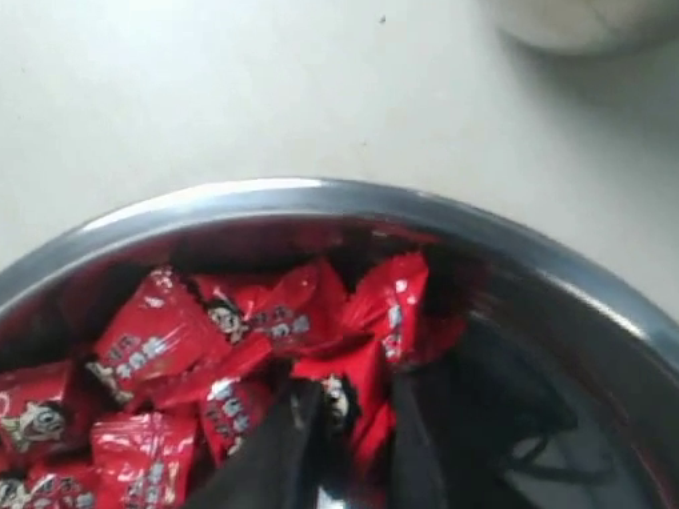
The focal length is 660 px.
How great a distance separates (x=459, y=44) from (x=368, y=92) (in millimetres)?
27

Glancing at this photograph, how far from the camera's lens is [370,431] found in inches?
4.27

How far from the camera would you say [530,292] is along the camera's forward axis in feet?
0.45

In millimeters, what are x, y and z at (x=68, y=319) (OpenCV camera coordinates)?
(-66, 16, 165)

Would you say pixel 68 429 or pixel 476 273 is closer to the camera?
pixel 476 273

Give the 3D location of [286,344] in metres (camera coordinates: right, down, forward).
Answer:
(-0.013, 0.022, 0.163)

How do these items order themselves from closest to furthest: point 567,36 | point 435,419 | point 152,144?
1. point 435,419
2. point 567,36
3. point 152,144

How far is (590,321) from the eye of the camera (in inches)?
5.17

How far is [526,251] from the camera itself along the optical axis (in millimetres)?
129

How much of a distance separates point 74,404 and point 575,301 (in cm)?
12.0

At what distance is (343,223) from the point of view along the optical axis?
0.448 ft

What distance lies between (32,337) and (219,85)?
0.08 metres

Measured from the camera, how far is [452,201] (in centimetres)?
13.3

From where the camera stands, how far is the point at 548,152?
16.8 centimetres

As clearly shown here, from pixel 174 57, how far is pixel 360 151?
5.8cm

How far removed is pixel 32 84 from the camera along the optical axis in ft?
0.62

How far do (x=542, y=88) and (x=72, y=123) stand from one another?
12.8 cm

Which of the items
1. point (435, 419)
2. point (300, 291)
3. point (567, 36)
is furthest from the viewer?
point (300, 291)

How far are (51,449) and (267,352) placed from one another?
0.198 ft

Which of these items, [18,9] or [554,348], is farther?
[18,9]

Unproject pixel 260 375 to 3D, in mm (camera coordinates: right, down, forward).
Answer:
(-19, 29, 161)

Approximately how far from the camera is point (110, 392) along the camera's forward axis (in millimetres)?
169
